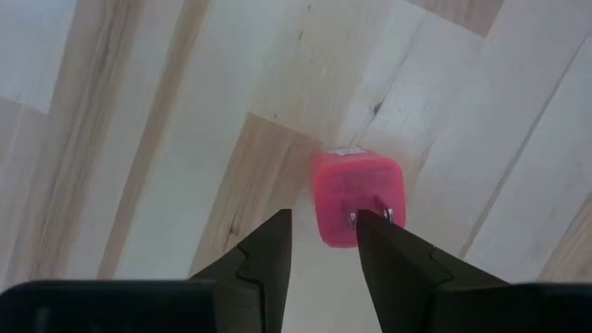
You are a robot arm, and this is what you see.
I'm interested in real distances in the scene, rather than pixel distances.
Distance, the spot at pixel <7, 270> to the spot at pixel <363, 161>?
I get 19.8 cm.
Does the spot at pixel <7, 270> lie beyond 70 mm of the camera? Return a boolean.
true
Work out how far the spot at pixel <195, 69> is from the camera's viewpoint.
Maybe 14.2 cm.
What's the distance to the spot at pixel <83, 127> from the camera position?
Approximately 14.8 cm.
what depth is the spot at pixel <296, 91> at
It's about 14.3 cm away.
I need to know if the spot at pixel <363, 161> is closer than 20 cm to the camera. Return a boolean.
true
